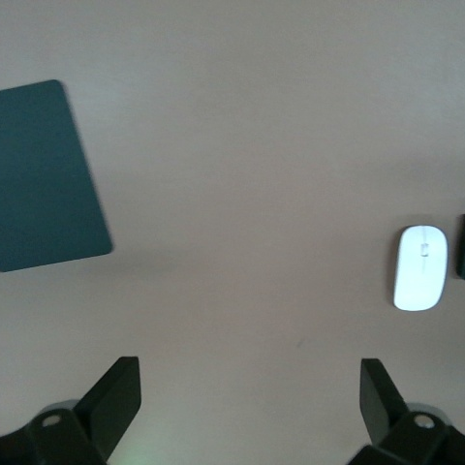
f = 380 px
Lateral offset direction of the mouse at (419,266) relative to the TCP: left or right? right
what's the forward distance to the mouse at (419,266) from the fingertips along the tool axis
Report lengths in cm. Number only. 28.9
